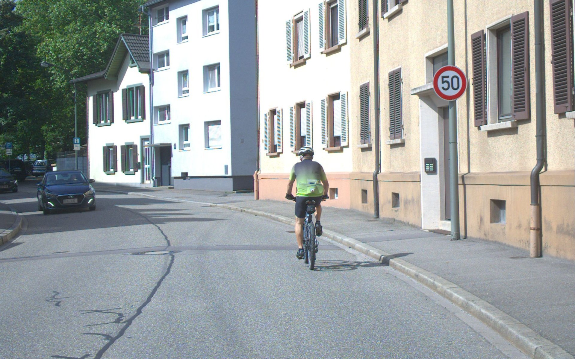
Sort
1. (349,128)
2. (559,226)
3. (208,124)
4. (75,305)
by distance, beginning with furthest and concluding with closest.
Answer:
(208,124) > (349,128) > (559,226) > (75,305)

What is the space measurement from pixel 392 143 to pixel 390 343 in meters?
15.6

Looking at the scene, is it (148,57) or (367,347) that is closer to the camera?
(367,347)

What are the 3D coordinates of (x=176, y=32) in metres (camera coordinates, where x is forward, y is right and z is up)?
(55.32, -5.88, 7.68)

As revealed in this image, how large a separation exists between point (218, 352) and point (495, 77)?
979cm

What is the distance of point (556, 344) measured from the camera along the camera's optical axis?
8.08 metres

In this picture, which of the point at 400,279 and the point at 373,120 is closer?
the point at 400,279

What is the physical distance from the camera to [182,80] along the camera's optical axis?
54.8m

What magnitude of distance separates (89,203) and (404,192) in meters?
16.0

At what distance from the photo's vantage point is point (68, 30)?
2933 inches

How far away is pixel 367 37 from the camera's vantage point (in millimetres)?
26539

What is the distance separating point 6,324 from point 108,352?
7.93 feet

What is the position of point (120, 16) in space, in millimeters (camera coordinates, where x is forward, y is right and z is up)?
(71454, -11509, 11049)

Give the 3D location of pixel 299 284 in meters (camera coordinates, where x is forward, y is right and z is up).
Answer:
(12.88, 0.17, -1.36)

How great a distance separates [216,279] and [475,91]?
6.33m

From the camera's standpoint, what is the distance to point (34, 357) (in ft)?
27.0

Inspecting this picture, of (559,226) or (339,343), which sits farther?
(559,226)

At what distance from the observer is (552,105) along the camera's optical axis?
45.4 feet

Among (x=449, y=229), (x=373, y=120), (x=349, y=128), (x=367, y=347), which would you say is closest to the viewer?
(x=367, y=347)

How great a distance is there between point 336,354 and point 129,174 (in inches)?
2118

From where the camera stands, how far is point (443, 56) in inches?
779

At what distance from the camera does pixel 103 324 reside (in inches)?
384

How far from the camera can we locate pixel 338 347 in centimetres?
851
